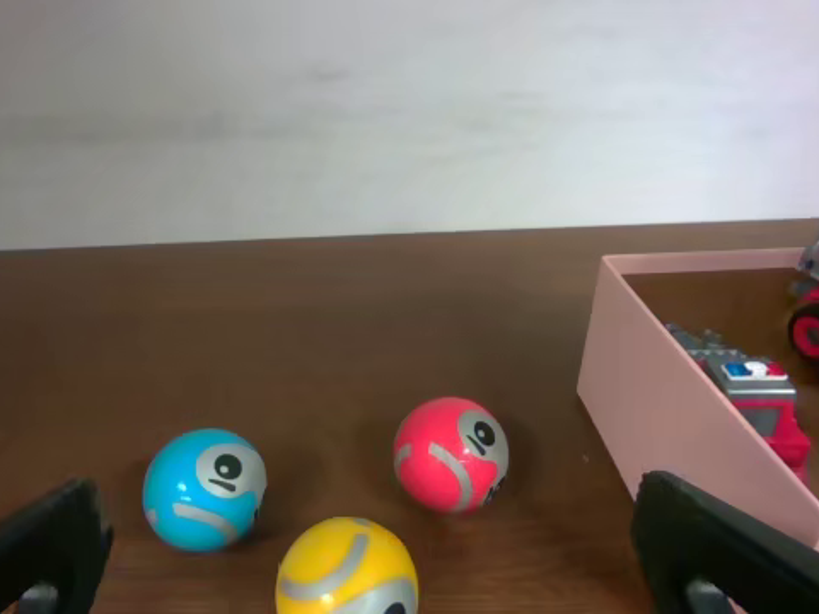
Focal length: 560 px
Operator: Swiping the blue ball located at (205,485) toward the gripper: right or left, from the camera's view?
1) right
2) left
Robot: 1)
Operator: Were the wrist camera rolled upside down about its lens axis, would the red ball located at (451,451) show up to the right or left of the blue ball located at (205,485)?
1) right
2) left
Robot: 2)
